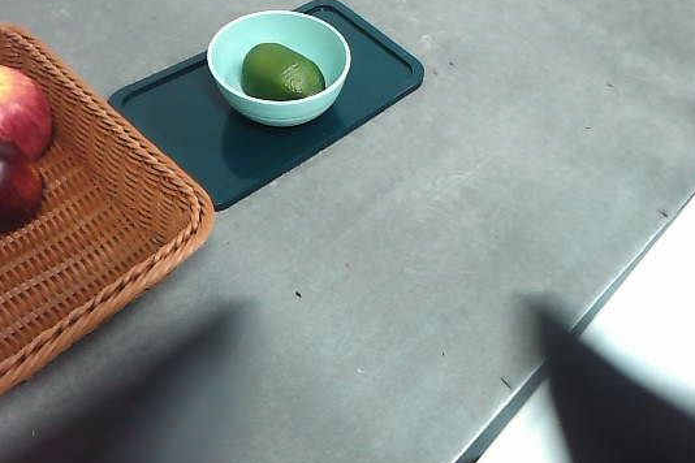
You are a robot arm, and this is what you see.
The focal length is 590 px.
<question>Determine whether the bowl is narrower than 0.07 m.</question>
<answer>no</answer>
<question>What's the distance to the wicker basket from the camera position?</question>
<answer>0.454 m</answer>
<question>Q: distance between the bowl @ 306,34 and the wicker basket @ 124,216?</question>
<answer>0.225 m</answer>
